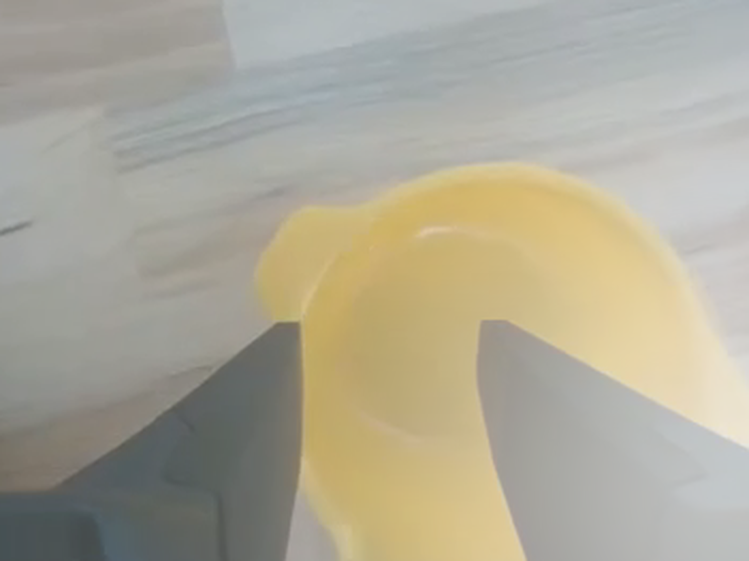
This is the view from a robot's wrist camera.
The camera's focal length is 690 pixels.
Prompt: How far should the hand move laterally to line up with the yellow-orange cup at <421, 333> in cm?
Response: right by 1.0 centimetres

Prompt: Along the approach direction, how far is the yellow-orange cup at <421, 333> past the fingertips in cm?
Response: 2.9 centimetres

